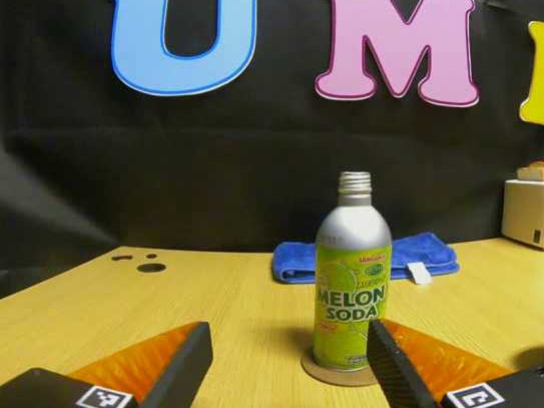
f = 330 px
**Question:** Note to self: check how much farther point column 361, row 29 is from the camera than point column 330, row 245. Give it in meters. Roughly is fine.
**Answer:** 0.25 m

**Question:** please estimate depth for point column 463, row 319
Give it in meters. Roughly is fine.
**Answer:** 0.30 m

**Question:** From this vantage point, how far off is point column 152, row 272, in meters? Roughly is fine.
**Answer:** 0.51 m

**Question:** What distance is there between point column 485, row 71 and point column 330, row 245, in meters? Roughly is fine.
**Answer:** 0.58 m

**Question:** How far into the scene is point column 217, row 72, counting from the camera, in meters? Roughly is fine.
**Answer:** 0.50 m

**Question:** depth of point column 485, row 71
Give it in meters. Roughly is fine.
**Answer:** 0.49 m

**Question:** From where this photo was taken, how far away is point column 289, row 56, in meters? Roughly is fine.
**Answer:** 0.50 m

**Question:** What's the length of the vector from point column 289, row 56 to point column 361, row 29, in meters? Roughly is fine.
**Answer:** 0.15 m

